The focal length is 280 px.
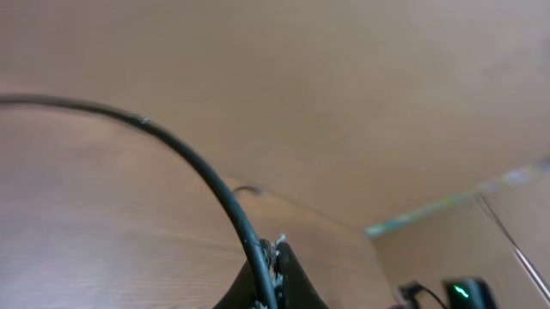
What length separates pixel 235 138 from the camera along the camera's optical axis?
0.515 m

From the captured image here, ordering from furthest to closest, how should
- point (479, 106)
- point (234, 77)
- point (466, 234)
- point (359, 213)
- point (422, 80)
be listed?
point (466, 234)
point (359, 213)
point (479, 106)
point (422, 80)
point (234, 77)

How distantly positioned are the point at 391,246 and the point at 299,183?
700 millimetres

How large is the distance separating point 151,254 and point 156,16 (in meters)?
0.285

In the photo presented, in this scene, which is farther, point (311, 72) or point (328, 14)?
point (311, 72)

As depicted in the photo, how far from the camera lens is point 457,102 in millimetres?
570

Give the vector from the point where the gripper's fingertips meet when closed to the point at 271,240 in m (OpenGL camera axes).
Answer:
(-0.007, -0.139, -0.467)

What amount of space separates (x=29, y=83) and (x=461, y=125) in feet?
2.625

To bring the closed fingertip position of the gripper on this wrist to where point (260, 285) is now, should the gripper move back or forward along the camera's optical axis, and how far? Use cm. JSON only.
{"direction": "back", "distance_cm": 3.1}

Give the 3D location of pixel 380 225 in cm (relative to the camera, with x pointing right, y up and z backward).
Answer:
(40.8, -27.5, -108.9)

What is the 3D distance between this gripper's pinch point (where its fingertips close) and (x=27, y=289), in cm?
26.4

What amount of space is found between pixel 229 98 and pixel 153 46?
130 mm

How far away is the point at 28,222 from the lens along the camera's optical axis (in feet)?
0.840

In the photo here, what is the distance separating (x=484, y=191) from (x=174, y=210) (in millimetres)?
1125

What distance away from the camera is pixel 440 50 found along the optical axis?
0.454 meters

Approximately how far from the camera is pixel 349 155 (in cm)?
64.2

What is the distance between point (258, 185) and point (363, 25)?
1.257 ft

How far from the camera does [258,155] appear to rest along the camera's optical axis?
1.865 ft

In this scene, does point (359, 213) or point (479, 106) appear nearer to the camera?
point (479, 106)

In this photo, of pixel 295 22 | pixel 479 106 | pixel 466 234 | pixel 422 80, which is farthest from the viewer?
pixel 466 234

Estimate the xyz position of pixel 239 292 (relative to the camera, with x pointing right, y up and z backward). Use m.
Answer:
(-0.008, -0.030, -0.060)

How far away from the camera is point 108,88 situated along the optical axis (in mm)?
382

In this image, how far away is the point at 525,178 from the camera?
3.193 ft

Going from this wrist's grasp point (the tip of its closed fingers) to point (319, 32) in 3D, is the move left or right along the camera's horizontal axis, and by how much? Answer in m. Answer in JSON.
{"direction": "right", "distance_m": 0.061}

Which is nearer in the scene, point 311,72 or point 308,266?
point 311,72

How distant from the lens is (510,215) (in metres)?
0.971

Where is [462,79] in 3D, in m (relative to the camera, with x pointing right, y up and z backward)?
(0.351, 0.142, -0.520)
